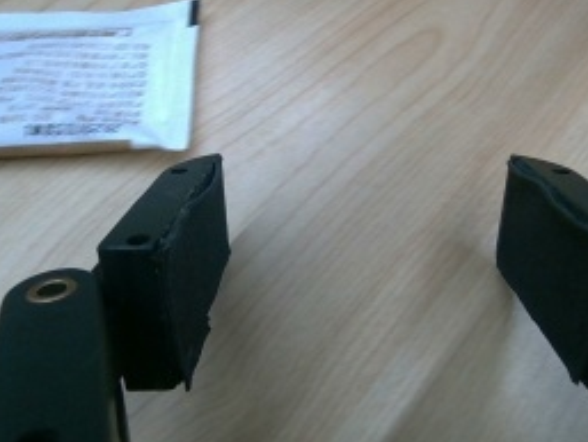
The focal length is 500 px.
Say the depth of the point at 483,193. Reply in plain English.
Depth: 11.2cm.
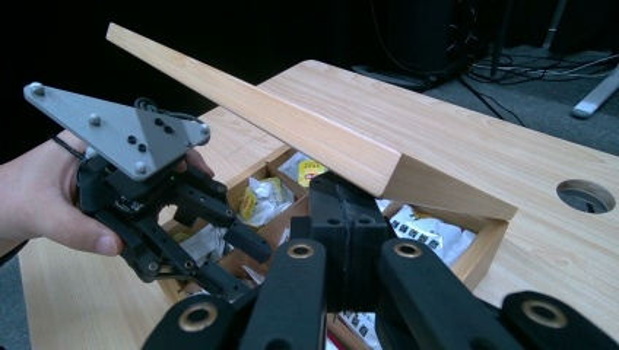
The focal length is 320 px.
Say the depth of the point at 373,219. Reply in plain English.
Depth: 7.9cm.
